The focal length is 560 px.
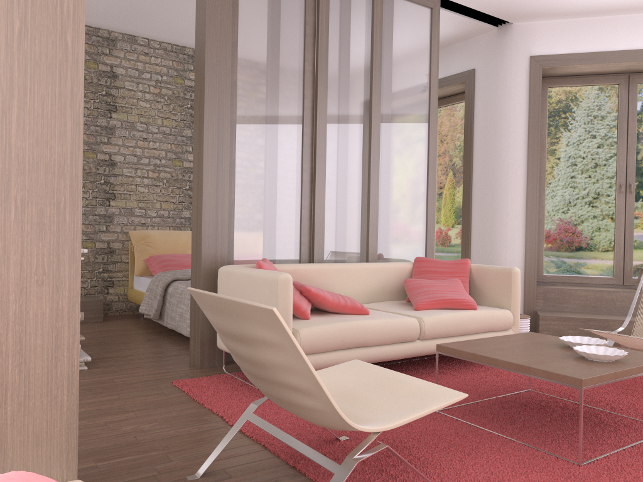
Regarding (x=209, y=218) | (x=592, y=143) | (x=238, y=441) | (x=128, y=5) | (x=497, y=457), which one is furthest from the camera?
(x=592, y=143)

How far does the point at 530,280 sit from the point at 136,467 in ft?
15.1

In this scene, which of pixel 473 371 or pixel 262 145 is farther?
pixel 262 145

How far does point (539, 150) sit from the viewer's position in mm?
5758

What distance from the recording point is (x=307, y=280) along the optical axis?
4.19 meters

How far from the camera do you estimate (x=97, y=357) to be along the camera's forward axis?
4.27 metres

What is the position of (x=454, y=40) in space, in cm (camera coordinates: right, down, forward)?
(152, -230, 639)

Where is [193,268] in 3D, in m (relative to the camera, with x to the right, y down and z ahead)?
(-0.94, 0.20, 4.09)

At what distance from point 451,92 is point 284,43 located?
10.1 feet

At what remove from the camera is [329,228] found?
4670 millimetres

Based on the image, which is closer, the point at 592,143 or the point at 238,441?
the point at 238,441

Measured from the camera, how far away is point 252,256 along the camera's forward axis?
4.32 m

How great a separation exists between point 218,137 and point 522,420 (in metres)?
2.70

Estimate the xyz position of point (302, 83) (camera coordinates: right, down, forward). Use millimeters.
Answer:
(-151, -1283, 4543)

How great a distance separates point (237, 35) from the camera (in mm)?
4190

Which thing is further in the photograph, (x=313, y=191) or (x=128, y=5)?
(x=128, y=5)

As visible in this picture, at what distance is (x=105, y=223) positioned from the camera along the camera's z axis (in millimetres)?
6314

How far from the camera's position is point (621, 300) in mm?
5588

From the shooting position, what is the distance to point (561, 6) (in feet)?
17.7

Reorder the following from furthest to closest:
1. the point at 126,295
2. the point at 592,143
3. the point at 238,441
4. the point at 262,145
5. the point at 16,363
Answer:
1. the point at 126,295
2. the point at 592,143
3. the point at 262,145
4. the point at 238,441
5. the point at 16,363

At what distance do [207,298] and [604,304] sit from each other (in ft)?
16.0

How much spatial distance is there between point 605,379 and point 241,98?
10.1 feet

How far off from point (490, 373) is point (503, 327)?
45 centimetres
